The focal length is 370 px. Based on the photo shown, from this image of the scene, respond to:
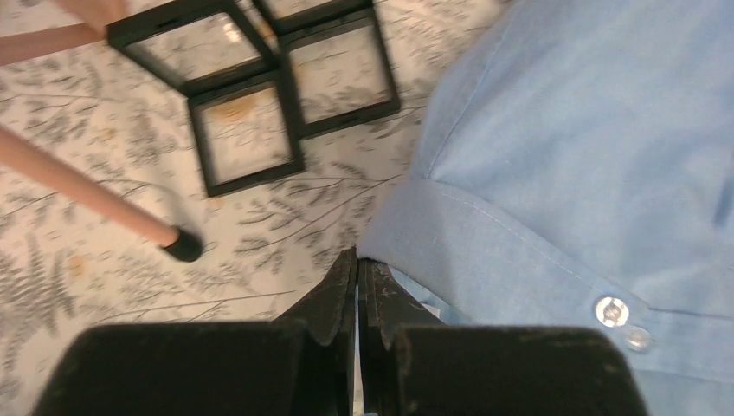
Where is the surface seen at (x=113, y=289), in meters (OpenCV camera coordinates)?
(-0.179, 0.054, 0.258)

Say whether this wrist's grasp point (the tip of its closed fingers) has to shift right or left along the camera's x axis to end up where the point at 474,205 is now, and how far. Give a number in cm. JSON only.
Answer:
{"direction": "right", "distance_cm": 5.3}

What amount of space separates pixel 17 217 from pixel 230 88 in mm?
190

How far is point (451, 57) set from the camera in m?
0.235

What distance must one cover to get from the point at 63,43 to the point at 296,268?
7.19 inches

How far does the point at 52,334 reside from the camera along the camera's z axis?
263 mm

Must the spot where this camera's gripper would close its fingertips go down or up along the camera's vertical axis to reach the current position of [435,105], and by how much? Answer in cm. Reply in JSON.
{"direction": "up", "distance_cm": 7.3}

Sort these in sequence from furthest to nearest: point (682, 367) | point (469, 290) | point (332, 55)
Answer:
point (332, 55) > point (682, 367) > point (469, 290)

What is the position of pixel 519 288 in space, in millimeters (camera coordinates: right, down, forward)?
(71, 36, 174)

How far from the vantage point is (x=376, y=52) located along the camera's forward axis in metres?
0.240

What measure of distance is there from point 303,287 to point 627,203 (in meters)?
0.193

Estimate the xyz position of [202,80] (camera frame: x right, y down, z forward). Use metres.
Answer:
(-0.108, -0.085, 0.240)

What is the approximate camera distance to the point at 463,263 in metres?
0.167

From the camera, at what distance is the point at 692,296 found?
195mm

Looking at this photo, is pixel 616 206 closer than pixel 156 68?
Yes

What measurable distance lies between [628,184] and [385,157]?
13.6 cm

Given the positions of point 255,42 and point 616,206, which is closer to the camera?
point 616,206

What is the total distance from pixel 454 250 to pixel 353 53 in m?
0.150

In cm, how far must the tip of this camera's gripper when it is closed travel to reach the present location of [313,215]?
10.0

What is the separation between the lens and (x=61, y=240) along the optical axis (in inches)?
10.46

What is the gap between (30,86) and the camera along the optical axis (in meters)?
0.275

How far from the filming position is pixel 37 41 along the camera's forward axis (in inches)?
7.39

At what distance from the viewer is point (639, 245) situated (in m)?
0.195

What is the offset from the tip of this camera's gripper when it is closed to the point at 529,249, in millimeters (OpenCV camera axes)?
(81, -1, 32)

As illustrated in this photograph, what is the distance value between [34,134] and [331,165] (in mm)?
228

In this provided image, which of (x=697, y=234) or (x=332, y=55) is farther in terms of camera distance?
(x=332, y=55)

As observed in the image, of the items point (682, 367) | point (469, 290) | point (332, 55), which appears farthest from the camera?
point (332, 55)
